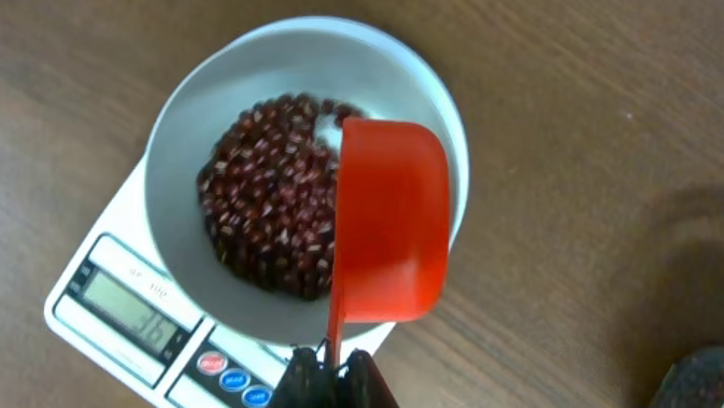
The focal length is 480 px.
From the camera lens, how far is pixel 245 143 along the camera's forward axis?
21.5cm

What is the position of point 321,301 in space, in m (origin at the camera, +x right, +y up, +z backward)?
(-0.019, -0.044, -0.216)

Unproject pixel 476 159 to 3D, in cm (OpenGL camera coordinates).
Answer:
(6.3, 2.5, -26.8)

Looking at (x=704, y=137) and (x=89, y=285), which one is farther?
(x=704, y=137)

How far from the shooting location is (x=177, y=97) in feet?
0.577

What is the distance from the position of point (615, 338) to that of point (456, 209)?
0.402ft

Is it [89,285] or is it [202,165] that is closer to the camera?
[202,165]

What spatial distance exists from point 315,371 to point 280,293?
0.138 m

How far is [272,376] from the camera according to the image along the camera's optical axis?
241 mm

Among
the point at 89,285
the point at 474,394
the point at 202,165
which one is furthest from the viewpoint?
the point at 474,394

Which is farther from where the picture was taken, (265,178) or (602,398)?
(602,398)

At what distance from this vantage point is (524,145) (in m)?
0.270

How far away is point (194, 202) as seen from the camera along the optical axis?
203 mm

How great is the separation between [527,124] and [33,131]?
0.904ft

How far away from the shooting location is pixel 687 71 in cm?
27.6

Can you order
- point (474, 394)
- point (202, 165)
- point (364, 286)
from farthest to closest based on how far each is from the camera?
point (474, 394)
point (202, 165)
point (364, 286)

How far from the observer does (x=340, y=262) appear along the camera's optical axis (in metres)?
0.097

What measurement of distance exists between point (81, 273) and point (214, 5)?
161 mm

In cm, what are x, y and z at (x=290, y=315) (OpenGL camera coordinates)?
(-3.0, -4.7, -20.1)

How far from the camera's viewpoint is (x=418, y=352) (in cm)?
26.6

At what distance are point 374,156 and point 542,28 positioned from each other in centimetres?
21.6

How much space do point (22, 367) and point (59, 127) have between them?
134 millimetres

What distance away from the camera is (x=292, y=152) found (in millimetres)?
217
